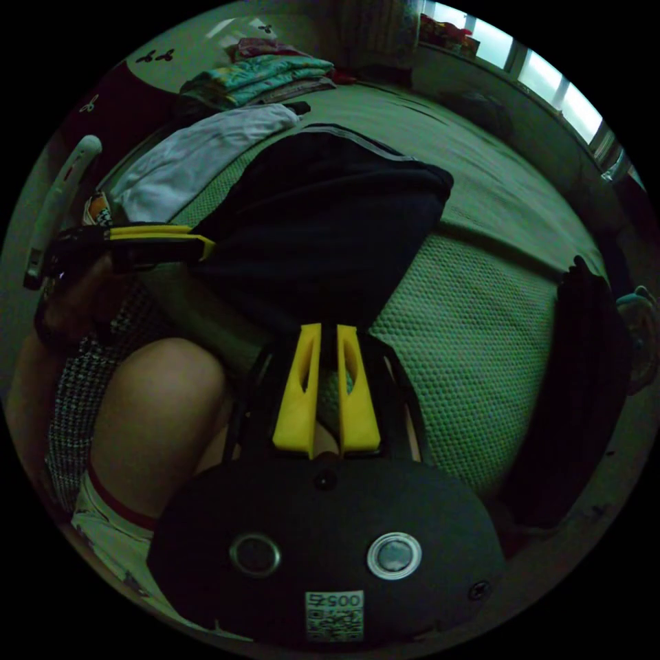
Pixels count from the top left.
depth at the spot at pixel 504,309 (m)	0.194
the spot at pixel 474,262 range from camera (m)	0.209
measured depth of the spot at pixel 452,450 (m)	0.159
which farther the spot at pixel 491,290 or the spot at pixel 498,408	spot at pixel 491,290
